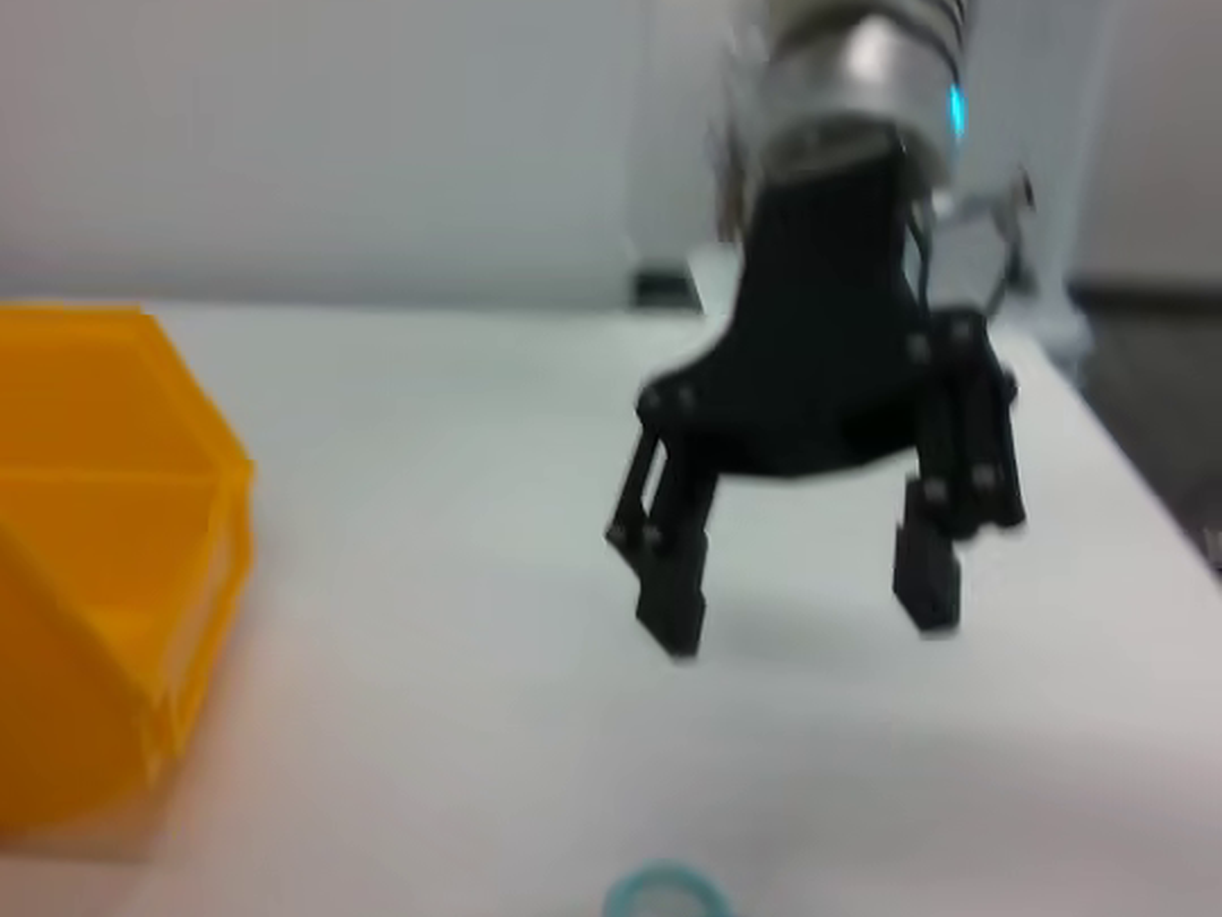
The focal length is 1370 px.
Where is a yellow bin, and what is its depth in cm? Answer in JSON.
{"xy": [12, 530], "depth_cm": 35.6}
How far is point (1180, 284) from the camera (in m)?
2.65
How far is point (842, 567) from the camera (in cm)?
54.9
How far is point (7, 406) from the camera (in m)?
0.48
